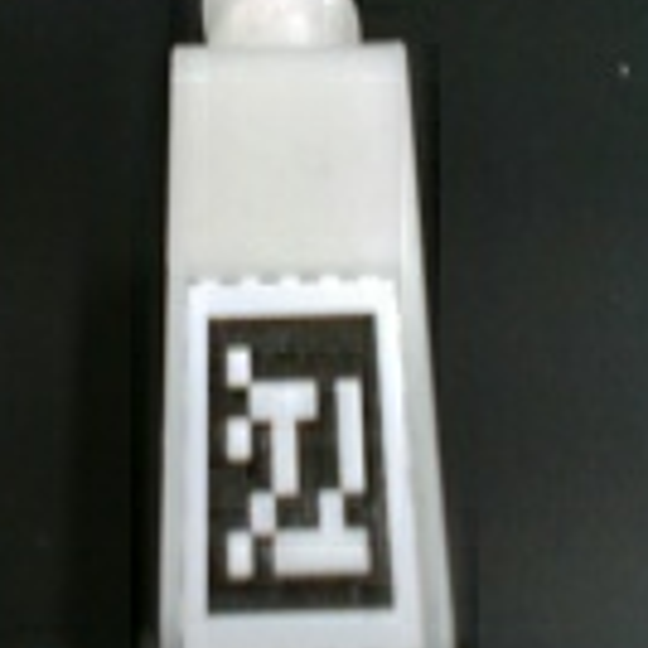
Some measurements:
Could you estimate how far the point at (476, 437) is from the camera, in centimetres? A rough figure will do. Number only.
12
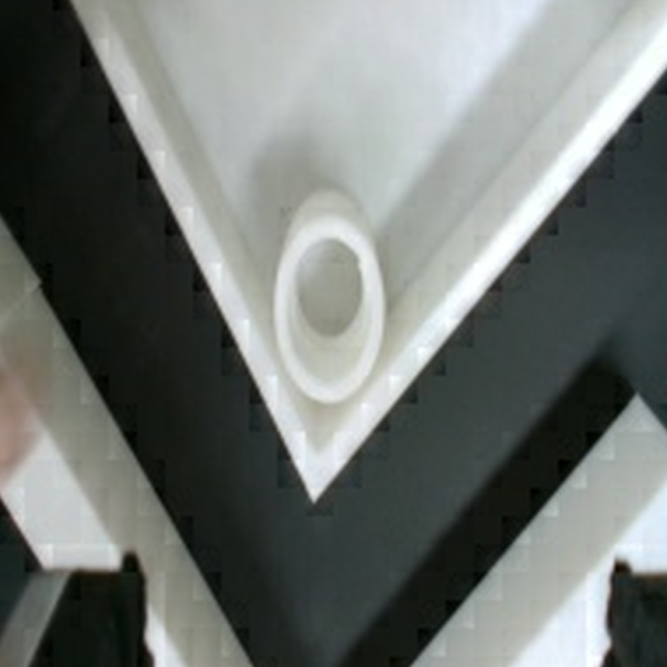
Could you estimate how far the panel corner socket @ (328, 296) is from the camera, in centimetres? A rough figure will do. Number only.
19
